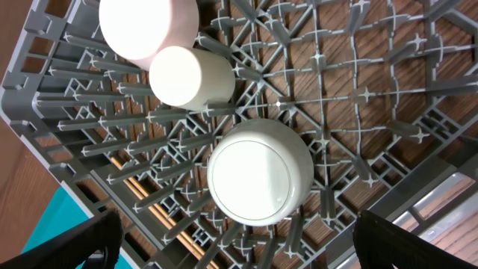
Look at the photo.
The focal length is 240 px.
[request] hand lined up w/ the cup to within 0.03 m?
A) Yes
B) No
[reply] B
[request] What forward distance along the tool axis separates the fingertips from the cup?
A) 0.157 m
B) 0.082 m
[reply] A
[request] how far in front of the tool tip is the whitish bowl seen at [257, 172], along the approach
A) 0.128 m
B) 0.062 m
[reply] A
[request] Could you work out the full three-part move from my fingertips to the pink bowl seen at [146, 27]?
A) left by 0.099 m, up by 0.068 m, forward by 0.210 m
B) left by 0.099 m, down by 0.068 m, forward by 0.210 m
C) right by 0.099 m, up by 0.068 m, forward by 0.210 m
D) right by 0.099 m, down by 0.068 m, forward by 0.210 m
[reply] A
[request] Does reaching the whitish bowl seen at [257, 172] mean moving the hand left or right?
A) left
B) right
[reply] B
